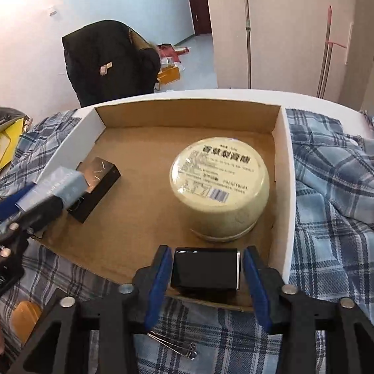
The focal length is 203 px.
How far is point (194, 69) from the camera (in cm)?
205.4
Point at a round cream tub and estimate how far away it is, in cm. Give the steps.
Pixel: (220, 188)
Edge pixels: (185, 205), (265, 165)
Apparent span = √((265 − 185)² + (205 − 165)²) = 89 px
Actual span ≈ 5.9 cm
Distance = focal length × actual span / apparent span = 203 × 5.9 / 89 = 13.5 cm
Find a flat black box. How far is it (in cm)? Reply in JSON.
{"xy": [97, 183], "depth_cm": 18.1}
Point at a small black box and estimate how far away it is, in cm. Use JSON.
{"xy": [204, 270], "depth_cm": 11.6}
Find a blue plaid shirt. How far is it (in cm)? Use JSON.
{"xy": [354, 192], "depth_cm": 15.1}
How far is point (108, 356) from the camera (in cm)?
4.0
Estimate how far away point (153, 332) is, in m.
0.12
